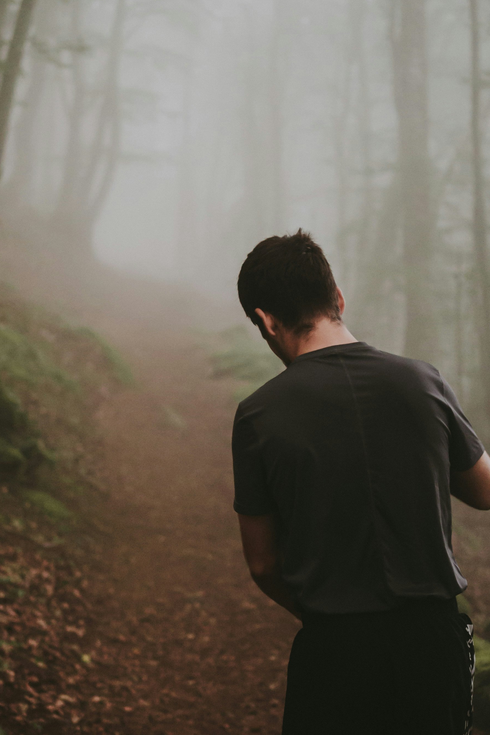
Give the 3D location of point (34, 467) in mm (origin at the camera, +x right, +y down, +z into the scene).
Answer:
(-2292, 1085, 8122)

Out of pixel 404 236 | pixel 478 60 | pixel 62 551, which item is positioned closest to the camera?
pixel 62 551

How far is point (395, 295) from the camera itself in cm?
2077

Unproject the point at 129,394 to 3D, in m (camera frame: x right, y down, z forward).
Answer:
(-2.10, 0.48, 13.64)

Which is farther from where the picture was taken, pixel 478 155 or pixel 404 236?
pixel 404 236

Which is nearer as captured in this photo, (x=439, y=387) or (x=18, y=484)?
(x=439, y=387)

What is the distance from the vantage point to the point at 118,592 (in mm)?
6796

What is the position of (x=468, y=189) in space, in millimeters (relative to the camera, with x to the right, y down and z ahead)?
(5646, -4500, 19463)

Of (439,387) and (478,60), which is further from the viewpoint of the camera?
(478,60)

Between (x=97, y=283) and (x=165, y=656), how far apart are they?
19564 mm

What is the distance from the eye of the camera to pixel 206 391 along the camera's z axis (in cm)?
1510

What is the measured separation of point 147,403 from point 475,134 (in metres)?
6.90

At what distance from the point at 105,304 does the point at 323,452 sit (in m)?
20.5

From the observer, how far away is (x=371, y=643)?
6.64 ft

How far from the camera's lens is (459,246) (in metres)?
17.2

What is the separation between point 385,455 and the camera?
6.84 feet

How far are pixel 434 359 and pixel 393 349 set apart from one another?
7.46 meters

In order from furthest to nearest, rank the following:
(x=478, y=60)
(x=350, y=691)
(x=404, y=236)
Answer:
(x=404, y=236)
(x=478, y=60)
(x=350, y=691)

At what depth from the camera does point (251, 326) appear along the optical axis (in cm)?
2733

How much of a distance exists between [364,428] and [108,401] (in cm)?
1088

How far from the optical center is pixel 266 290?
2312 mm

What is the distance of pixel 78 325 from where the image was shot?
1582 centimetres

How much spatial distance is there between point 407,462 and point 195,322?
23.0 metres
